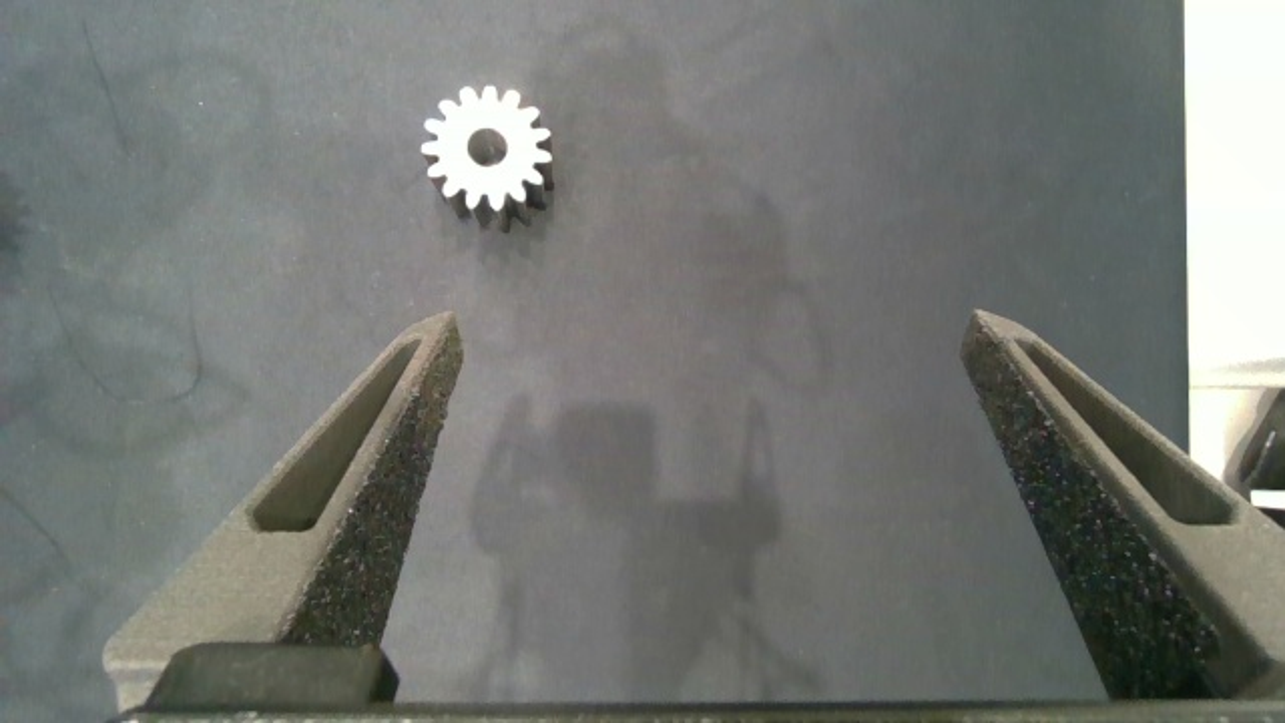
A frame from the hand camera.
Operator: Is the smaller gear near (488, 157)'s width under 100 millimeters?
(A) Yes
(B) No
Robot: A
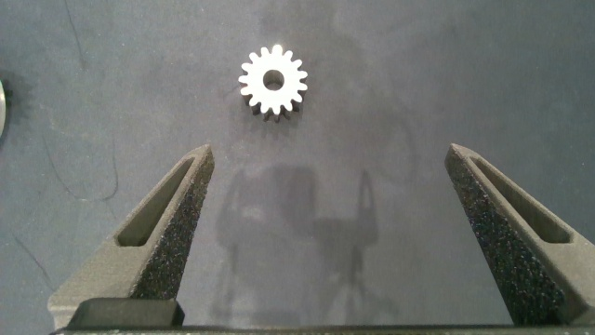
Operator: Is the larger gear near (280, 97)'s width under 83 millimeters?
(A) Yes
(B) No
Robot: A
